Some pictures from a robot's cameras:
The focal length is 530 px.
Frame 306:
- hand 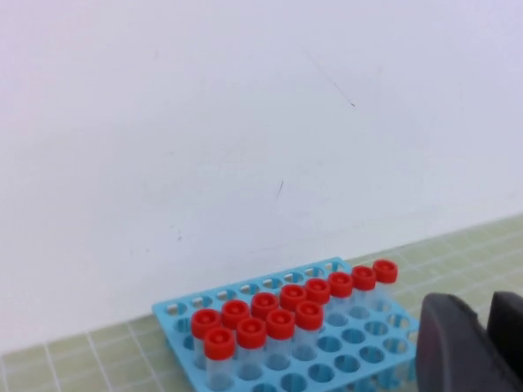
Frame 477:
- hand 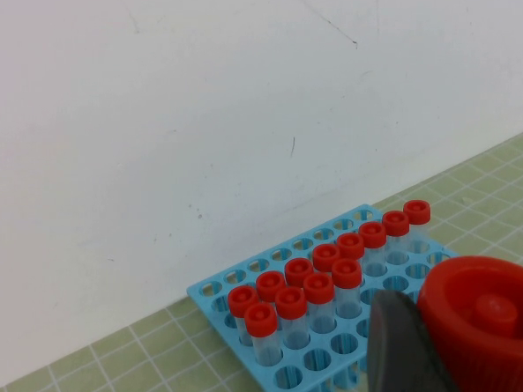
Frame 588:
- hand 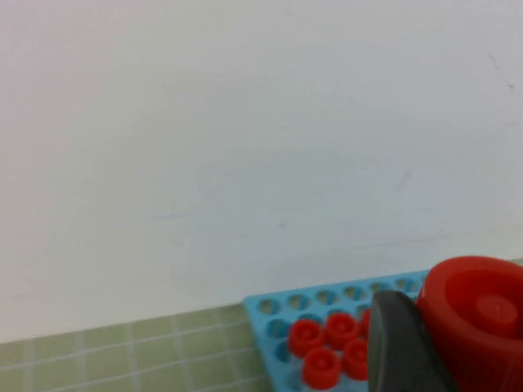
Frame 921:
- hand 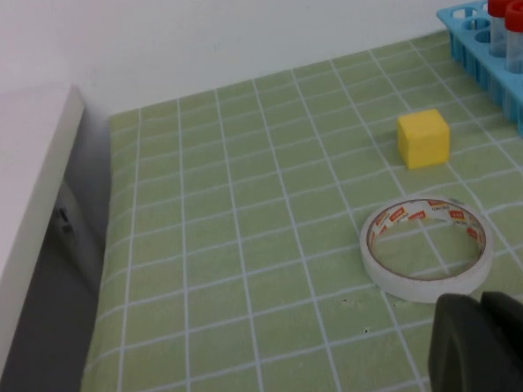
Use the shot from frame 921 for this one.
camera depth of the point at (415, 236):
0.442 m
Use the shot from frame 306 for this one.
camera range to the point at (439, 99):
0.791 m
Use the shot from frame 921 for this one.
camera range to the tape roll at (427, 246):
0.430 m
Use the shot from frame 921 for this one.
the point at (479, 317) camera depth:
0.099 m
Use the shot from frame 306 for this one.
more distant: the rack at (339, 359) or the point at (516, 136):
the point at (516, 136)
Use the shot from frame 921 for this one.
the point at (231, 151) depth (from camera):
0.600 m
